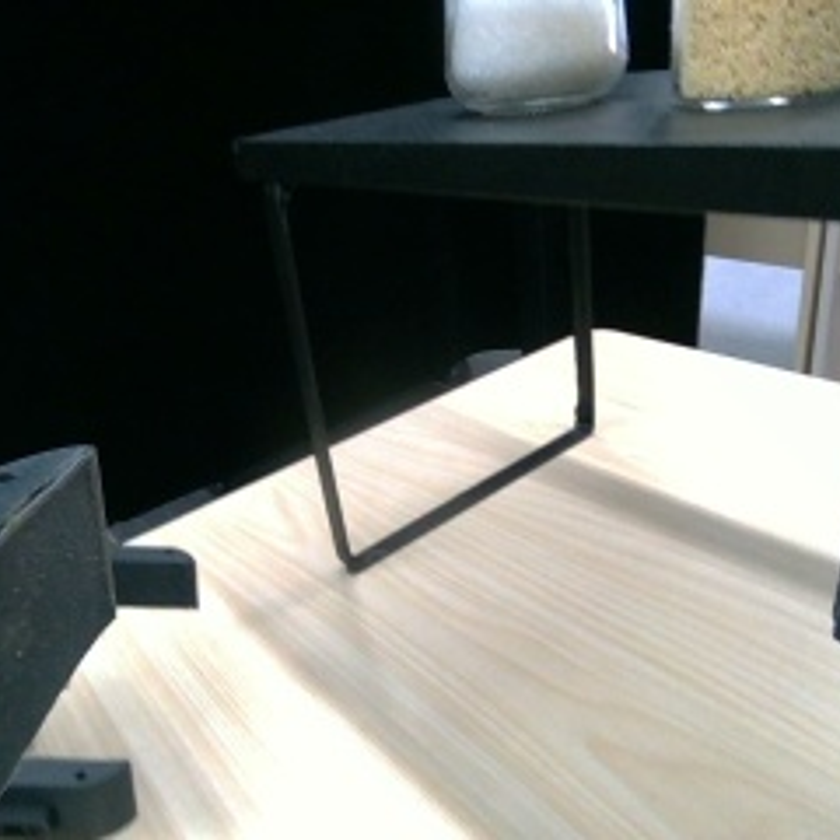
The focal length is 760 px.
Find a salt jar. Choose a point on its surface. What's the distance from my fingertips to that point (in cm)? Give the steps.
Where the fingertips would meet: pixel (457, 478), depth ~ 11.2 cm
Salt jar: pixel (537, 50), depth ~ 25.8 cm
Ahead = object depth - fingertip depth = 25.8 - 11.2 = 14.6 cm
Right of the fingertips ~ 3.9 cm
Down from the fingertips ~ -13.5 cm
Straight-line distance = sqrt(ahead**2 + right**2 + down**2) = sqrt(14.6**2 + 3.9**2 + (-13.5)**2) = 20.3 cm
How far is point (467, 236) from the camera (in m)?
1.198
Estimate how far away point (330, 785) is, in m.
0.287
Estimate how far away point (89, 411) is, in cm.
126.7
